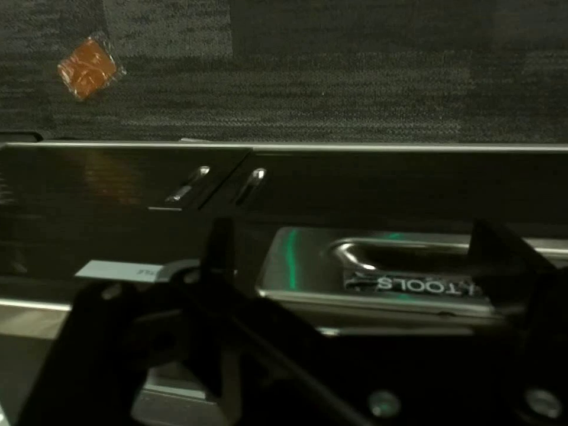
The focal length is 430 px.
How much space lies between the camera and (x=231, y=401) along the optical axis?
0.102 meters

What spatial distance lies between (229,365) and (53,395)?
3.8 cm

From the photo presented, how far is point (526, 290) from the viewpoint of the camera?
13.1 centimetres

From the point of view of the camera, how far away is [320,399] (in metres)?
0.072

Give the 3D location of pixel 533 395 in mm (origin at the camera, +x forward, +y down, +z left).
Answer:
(70, 29, -40)

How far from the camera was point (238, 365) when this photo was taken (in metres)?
0.099

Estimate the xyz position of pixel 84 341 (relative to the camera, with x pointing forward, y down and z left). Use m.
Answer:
(0.089, 0.026, 0.041)

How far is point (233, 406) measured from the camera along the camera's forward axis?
0.331 ft

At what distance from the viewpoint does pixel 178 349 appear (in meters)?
0.115

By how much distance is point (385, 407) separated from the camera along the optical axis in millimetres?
68

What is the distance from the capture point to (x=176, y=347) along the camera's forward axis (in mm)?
115

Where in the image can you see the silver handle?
(303, 267)
